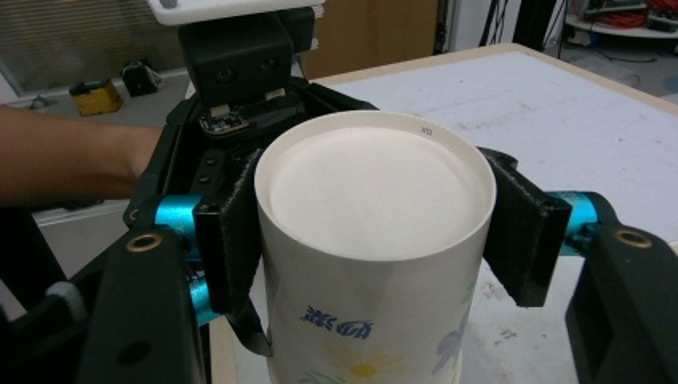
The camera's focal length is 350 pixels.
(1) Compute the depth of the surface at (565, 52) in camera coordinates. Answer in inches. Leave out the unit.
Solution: 89.1
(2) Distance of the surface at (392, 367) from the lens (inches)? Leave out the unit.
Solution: 3.3
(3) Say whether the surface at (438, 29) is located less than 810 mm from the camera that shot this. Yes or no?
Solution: No.
